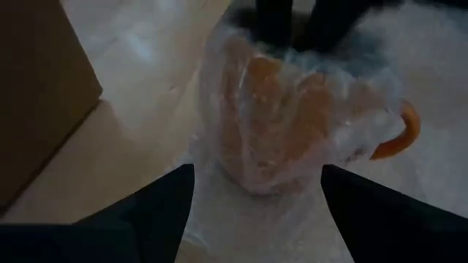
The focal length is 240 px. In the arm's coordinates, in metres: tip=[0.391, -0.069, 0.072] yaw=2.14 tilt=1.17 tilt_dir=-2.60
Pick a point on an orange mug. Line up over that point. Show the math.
Orange mug: pixel (293, 125)
Spot straight below the gripper: (244, 238)
Error right in the image ~ 0.018 m
Error up in the image ~ 0.025 m
Image right, in the arm's axes = (cos(yaw), sin(yaw)) = (cos(2.14), sin(2.14)) = (-0.539, 0.842)
Image up, in the arm's axes = (-sin(yaw), cos(yaw)) = (-0.842, -0.539)
Move = error right * image right + error up * image up = 0.018 * (-0.539, 0.842) + 0.025 * (-0.842, -0.539) = (-0.031, 0.002) m
New position = tip + move = (0.391, -0.069) + (-0.031, 0.002) = (0.360, -0.067) m
Length of the move = sqrt((-0.031)**2 + 0.002**2) = 0.031 m
Lined up already (within 0.02 m)? 0.031 >= 0.02, so no
